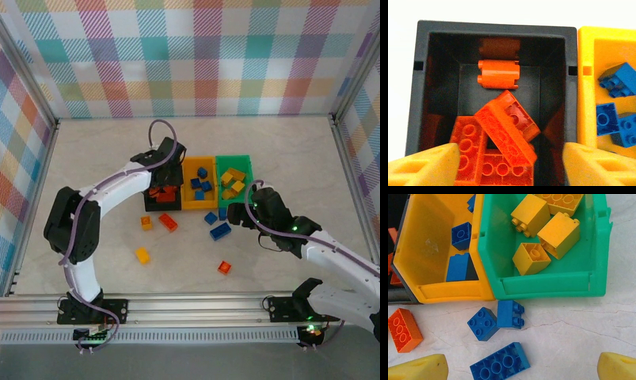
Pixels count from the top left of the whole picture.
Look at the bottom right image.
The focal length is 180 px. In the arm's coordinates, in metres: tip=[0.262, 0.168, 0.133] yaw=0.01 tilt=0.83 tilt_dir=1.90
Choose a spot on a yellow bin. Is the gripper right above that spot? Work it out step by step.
Yellow bin: at (435, 245)
Going straight down, the gripper lands at: (557, 357)
Gap right in the picture ≈ -0.165 m
Gap up in the picture ≈ 0.163 m
Picture right, in the arm's axes = (cos(yaw), sin(yaw)) = (cos(0.01), sin(0.01)) = (1.000, 0.010)
Picture up, in the arm's axes = (-sin(yaw), cos(yaw)) = (-0.010, 1.000)
Move = gap right × picture right + gap up × picture up = -0.165 × (1.000, 0.010) + 0.163 × (-0.010, 1.000) = (-0.167, 0.161) m
Target = tip + move = (0.262, 0.168) + (-0.167, 0.161) = (0.095, 0.329) m
Distance to move = √((-0.167)² + 0.161²) = 0.232 m
Lined up (within 0.02 m)? 0.232 ≥ 0.02, so no
